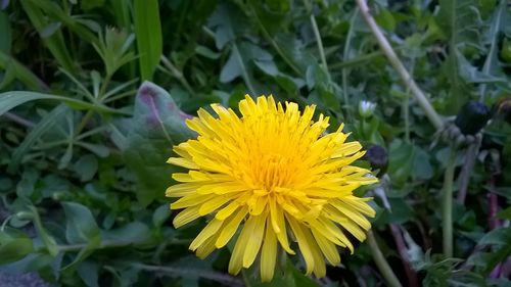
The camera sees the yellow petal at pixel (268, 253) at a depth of 20.5 centimetres.
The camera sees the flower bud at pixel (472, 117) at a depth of 25.3 centimetres.
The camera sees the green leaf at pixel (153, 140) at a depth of 23.4 centimetres.
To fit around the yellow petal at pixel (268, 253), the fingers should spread 0.3 centimetres.
